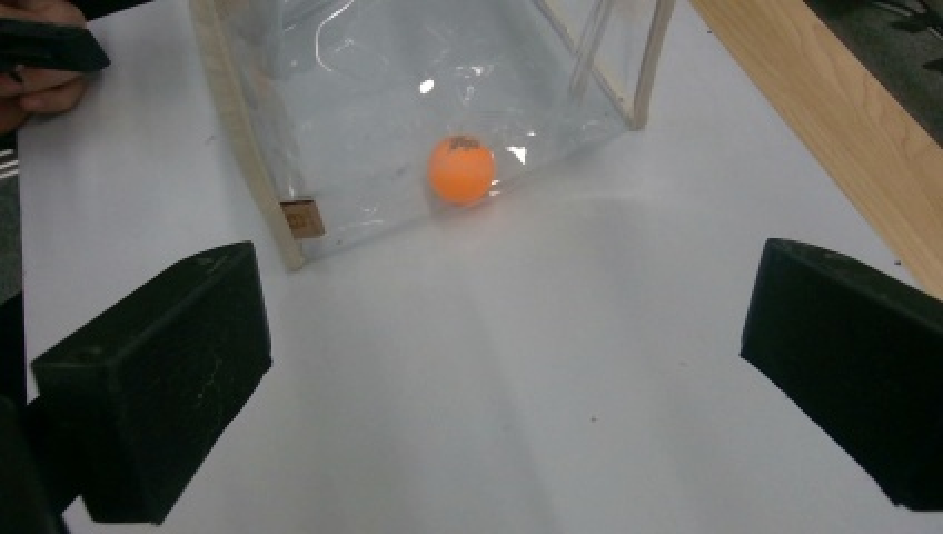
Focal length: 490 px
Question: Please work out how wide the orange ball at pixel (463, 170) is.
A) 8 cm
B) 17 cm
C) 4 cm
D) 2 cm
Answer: C) 4 cm

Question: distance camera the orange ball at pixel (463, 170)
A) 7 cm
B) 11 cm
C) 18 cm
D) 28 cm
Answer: D) 28 cm

